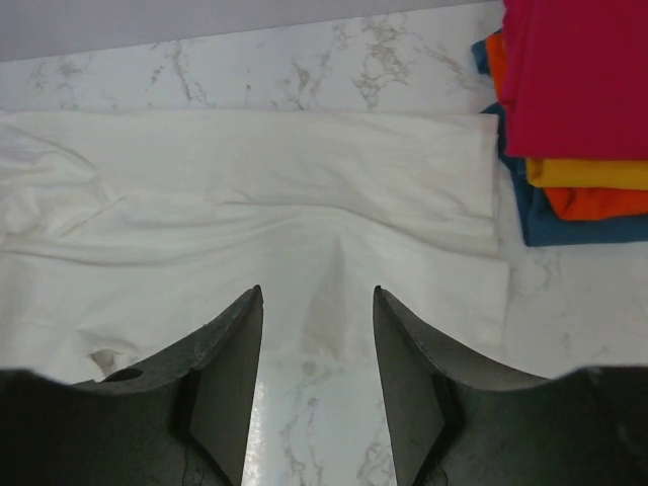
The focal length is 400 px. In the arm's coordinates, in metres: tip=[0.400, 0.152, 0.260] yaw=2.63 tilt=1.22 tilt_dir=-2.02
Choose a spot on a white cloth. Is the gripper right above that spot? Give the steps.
White cloth: pixel (143, 218)
Going straight down, the gripper lands at: (364, 351)
Offset right in the image ≈ -0.245 m
Offset up in the image ≈ 0.152 m
Image right, in the arm's axes = (cos(yaw), sin(yaw)) = (cos(2.63), sin(2.63)) = (-0.872, 0.490)
Image up, in the arm's axes = (-sin(yaw), cos(yaw)) = (-0.490, -0.872)
Move = offset right × image right + offset up × image up = -0.245 × (-0.872, 0.490) + 0.152 × (-0.490, -0.872) = (0.139, -0.253) m
New position = tip + move = (0.400, 0.152) + (0.139, -0.253) = (0.539, -0.101) m
Distance to move = √(0.139² + (-0.253)²) = 0.289 m
Lined up (within 0.02 m)? 0.289 ≥ 0.02, so no
